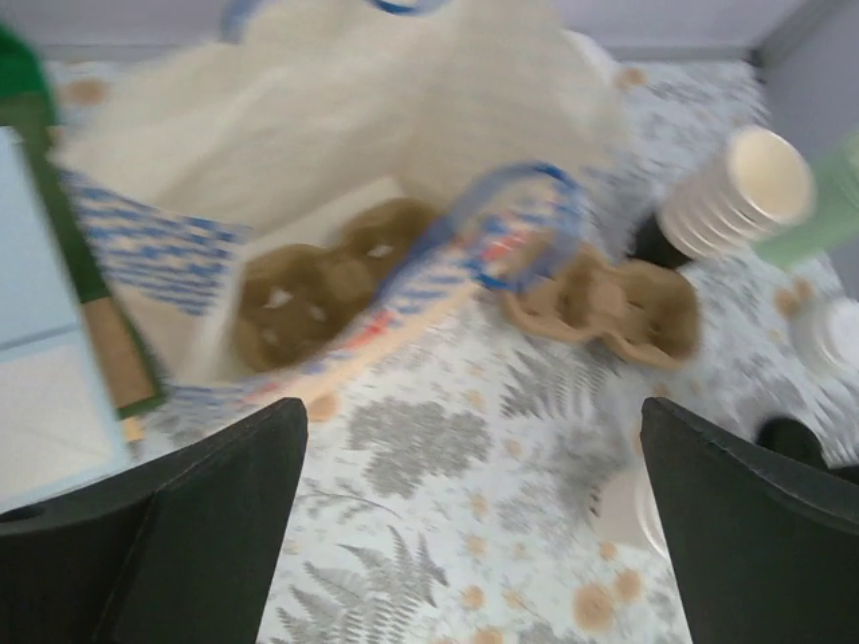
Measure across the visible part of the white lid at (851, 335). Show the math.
Real span ≈ 8.0 cm
Edge pixels: (851, 299), (851, 365)
Apparent span = 365 - 299 = 66 px
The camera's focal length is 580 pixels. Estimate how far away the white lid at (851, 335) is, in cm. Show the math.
Distance = focal length · real span / apparent span = 580 · 8.0 / 66 = 70.3 cm
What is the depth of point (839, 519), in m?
0.070
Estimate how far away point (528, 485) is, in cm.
54.1
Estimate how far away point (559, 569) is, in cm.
52.7
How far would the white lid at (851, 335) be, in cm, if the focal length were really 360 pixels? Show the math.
Distance = focal length · real span / apparent span = 360 · 8.0 / 66 = 43.6 cm
